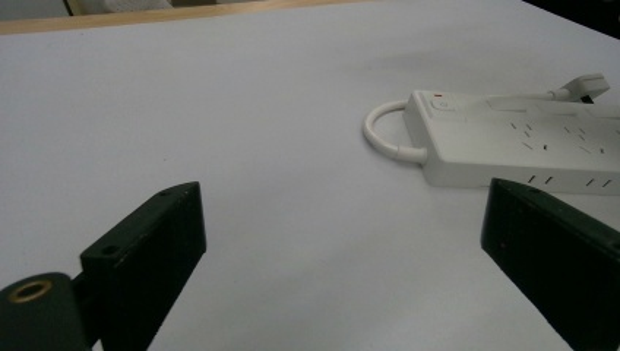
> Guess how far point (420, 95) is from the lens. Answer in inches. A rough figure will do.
10
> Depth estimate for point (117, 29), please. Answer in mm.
345
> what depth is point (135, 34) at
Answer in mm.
343
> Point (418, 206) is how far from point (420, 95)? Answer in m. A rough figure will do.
0.10
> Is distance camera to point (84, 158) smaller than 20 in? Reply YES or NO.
YES
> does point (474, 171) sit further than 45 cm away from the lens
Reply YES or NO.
NO
